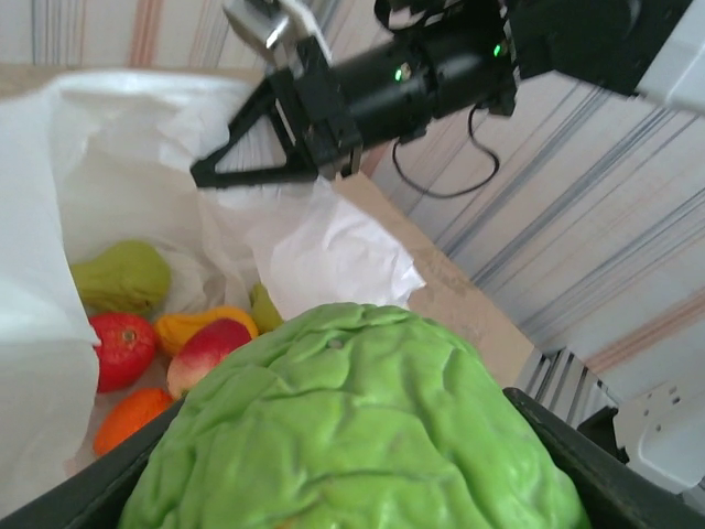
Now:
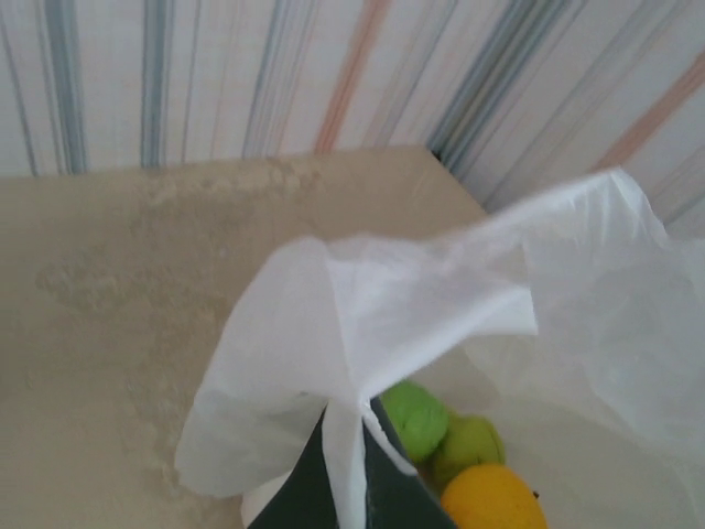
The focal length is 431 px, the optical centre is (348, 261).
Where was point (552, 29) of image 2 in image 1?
out of view
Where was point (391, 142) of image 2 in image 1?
[222, 64]
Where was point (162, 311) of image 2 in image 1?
out of view
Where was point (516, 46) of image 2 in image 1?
out of view
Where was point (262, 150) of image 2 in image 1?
[60, 56]
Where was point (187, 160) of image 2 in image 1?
out of view
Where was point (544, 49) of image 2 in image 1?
out of view
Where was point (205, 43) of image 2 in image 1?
out of view
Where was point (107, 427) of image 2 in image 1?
out of view
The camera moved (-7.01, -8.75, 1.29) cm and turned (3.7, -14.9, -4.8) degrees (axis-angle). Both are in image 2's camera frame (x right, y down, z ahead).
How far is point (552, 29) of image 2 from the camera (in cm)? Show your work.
Match in image 1: out of view, so can't triangulate
Estimated depth ~ 67.6 cm
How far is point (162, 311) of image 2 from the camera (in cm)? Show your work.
Match in image 1: out of view, so can't triangulate
Estimated depth ~ 42.0 cm
